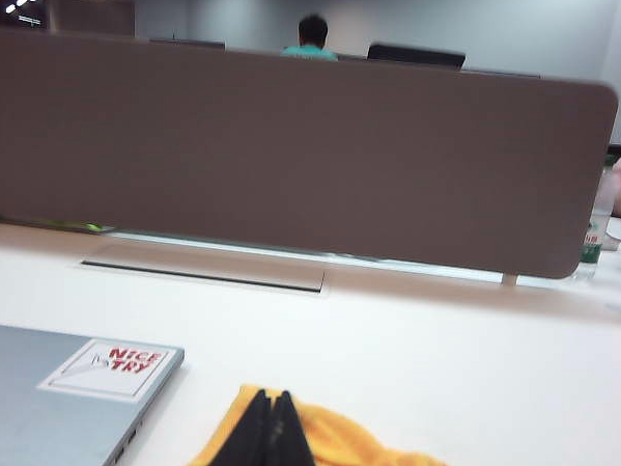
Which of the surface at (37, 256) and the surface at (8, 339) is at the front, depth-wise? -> surface at (8, 339)
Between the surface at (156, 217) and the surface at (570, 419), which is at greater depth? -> surface at (156, 217)
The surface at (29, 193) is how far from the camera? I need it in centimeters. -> 84.7
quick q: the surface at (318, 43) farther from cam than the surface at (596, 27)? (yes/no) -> No
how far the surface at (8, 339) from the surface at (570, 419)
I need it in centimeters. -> 56.6
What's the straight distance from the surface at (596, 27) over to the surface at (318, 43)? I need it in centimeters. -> 258.9
